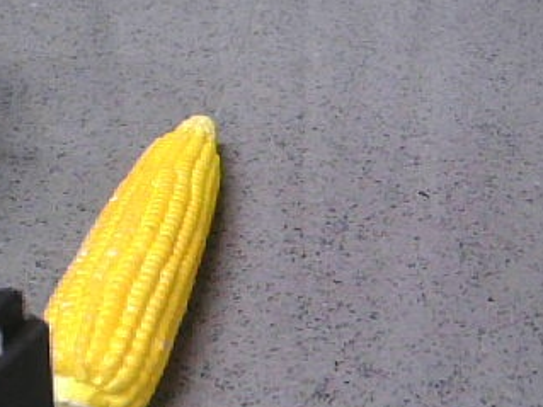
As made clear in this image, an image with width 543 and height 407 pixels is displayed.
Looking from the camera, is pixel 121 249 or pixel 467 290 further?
pixel 467 290

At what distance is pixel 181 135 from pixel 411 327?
14.6 centimetres

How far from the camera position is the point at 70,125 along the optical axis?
1.603 feet

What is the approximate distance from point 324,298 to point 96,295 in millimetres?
110

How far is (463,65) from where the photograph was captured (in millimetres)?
535

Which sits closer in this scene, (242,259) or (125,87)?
(242,259)

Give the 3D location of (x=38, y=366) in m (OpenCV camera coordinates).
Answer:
(-0.031, 0.021, 0.116)

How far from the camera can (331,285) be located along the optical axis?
39.6 cm

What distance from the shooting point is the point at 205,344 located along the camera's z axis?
0.372 metres

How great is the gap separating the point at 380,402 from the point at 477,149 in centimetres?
17.9

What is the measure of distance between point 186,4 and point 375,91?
0.553 ft

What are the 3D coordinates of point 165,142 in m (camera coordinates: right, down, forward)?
(-0.052, -0.030, 0.415)

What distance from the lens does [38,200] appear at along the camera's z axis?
442mm

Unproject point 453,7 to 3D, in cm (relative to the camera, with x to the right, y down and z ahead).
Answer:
(13.2, -14.1, 59.2)

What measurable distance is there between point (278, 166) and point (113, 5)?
0.216m

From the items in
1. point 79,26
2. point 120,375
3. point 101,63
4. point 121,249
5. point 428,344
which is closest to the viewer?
point 120,375

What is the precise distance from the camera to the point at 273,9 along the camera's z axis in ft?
1.938

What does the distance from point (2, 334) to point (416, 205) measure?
1.143 ft

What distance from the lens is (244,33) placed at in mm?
567

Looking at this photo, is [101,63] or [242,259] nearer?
[242,259]

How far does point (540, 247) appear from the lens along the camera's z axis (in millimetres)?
413

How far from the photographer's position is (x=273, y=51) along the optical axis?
1.798 feet

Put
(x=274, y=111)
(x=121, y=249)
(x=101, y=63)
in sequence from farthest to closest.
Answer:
(x=101, y=63)
(x=274, y=111)
(x=121, y=249)
